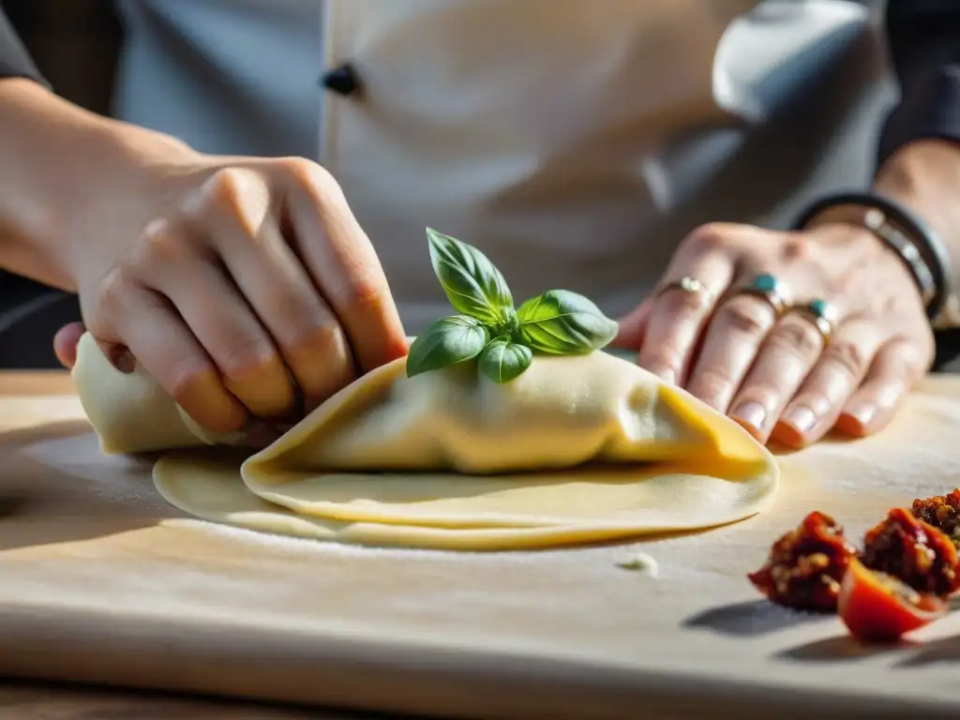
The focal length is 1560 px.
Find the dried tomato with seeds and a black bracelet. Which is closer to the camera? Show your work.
Dried tomato with seeds: at (806, 565), depth ≈ 38.7 cm
Black bracelet: at (907, 227), depth ≈ 63.8 cm
Comparison: 38.7 < 63.8
Answer: dried tomato with seeds
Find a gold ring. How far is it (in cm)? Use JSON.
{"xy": [689, 287], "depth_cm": 57.4}
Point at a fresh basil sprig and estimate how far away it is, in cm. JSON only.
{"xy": [499, 320], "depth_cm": 48.1}
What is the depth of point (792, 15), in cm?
73.4
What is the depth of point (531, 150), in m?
0.698
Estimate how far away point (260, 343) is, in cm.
47.0
